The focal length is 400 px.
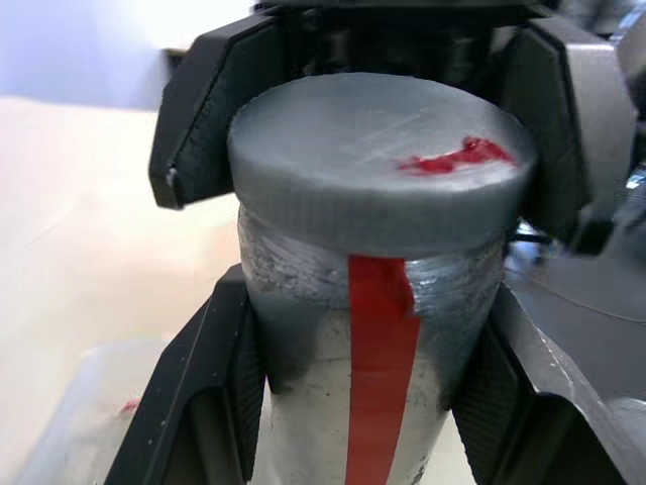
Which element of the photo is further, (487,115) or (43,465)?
(43,465)

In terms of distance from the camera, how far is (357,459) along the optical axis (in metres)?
0.077

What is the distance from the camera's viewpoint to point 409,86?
0.073 meters

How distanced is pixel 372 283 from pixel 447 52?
6.2 cm

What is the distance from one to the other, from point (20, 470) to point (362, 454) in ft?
0.668

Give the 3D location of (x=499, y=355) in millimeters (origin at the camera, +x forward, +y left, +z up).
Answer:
(63, -28, -18)

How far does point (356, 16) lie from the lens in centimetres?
8.6

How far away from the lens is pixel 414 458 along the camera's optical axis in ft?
0.269

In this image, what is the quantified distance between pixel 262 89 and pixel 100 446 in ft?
0.678

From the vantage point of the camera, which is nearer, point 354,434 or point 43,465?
point 354,434

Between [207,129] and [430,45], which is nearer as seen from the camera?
[207,129]

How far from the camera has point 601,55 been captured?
62mm

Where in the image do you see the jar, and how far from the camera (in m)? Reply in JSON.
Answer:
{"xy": [362, 344], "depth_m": 0.060}

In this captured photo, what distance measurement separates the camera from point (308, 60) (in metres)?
0.094

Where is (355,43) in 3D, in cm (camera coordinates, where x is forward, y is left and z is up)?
(9.1, -0.7, 4.6)

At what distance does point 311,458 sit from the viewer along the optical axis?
0.082 m

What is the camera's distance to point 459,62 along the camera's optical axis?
0.089m

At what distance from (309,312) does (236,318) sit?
0.015 metres
